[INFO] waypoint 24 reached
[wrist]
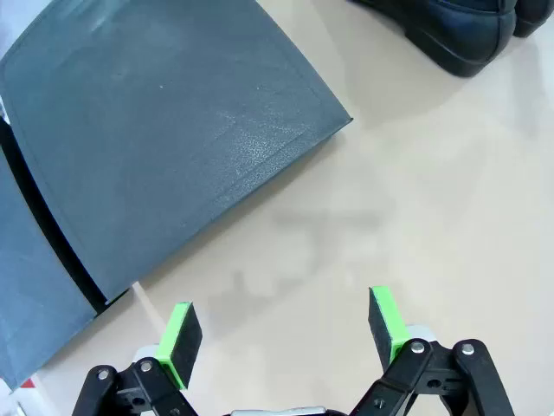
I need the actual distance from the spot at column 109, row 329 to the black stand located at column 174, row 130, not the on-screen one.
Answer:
21.2 cm
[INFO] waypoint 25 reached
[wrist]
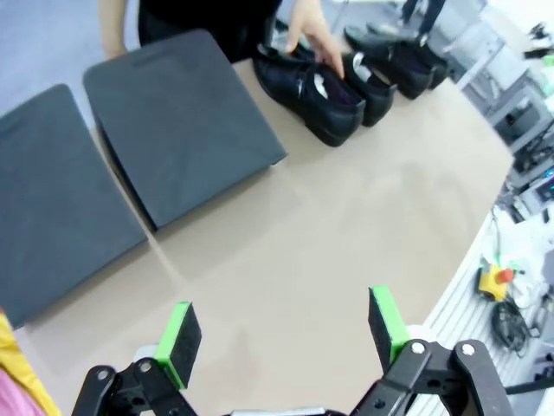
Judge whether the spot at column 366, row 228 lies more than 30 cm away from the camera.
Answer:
Yes
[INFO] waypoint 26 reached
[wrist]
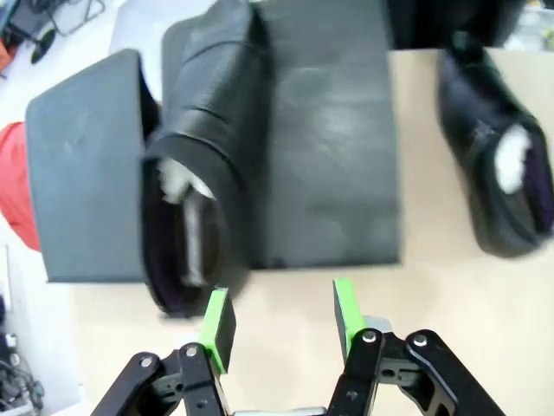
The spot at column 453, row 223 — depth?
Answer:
30.3 cm
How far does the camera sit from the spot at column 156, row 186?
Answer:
21.3 cm
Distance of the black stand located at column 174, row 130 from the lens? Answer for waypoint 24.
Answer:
19.0 cm
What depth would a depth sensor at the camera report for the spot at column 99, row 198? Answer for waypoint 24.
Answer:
19.4 cm
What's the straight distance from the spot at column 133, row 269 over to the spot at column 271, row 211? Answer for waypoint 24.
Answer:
11.5 cm
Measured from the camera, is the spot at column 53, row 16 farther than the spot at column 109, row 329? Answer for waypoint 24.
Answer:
No
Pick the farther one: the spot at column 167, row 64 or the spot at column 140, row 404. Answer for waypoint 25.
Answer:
The spot at column 167, row 64
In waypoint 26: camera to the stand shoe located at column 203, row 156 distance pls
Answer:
17.5 cm
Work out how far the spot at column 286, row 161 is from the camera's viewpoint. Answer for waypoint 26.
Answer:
26.4 cm
